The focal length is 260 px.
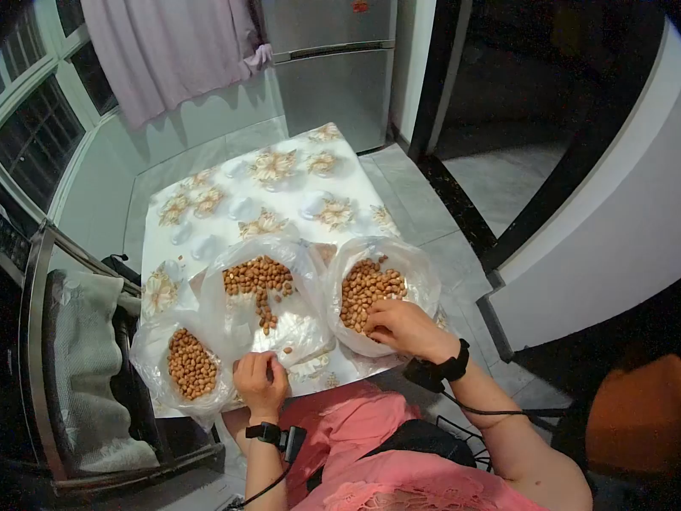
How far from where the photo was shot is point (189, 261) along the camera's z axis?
513 mm

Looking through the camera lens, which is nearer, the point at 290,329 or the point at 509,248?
the point at 290,329

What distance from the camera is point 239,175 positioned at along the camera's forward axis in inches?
24.38

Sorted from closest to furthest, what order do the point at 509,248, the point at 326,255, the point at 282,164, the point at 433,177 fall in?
the point at 326,255
the point at 282,164
the point at 509,248
the point at 433,177

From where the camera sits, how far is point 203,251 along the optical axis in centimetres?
51.8

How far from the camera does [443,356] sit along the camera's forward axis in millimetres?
316

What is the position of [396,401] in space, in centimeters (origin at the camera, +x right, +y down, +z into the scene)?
(12.4, 32.5, 50.4)

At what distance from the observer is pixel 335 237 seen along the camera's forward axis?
0.522m

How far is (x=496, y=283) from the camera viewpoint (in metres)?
0.945

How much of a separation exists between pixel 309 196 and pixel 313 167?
0.094 m

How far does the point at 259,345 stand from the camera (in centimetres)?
42.8

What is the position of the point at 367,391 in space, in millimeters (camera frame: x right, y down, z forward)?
(56, 289, 497)

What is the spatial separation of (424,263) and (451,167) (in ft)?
3.788

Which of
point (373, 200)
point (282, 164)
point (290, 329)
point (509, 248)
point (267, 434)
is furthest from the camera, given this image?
point (509, 248)

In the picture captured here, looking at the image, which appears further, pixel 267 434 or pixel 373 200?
pixel 373 200

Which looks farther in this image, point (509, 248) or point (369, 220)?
point (509, 248)

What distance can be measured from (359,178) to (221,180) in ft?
1.172

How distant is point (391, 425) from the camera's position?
453 millimetres

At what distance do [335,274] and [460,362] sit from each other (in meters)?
0.226

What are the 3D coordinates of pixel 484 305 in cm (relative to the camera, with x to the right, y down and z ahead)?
(58.2, 20.6, 92.9)

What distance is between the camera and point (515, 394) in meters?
0.740

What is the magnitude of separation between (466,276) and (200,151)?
167.3 cm

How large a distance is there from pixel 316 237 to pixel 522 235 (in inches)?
31.29
